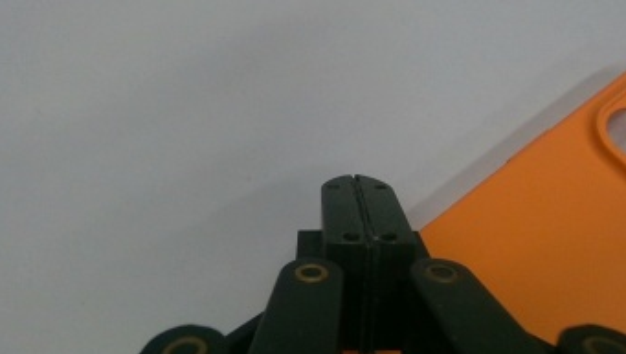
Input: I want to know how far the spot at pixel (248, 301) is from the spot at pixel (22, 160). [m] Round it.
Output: 0.09
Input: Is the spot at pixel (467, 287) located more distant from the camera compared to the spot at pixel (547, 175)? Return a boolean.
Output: False
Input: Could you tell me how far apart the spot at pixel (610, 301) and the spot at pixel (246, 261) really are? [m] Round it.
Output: 0.09
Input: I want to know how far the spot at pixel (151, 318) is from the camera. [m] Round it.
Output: 0.11
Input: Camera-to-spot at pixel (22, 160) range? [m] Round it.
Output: 0.13
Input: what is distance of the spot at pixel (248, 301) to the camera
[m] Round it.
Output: 0.11
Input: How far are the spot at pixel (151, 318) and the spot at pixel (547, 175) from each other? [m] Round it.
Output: 0.11
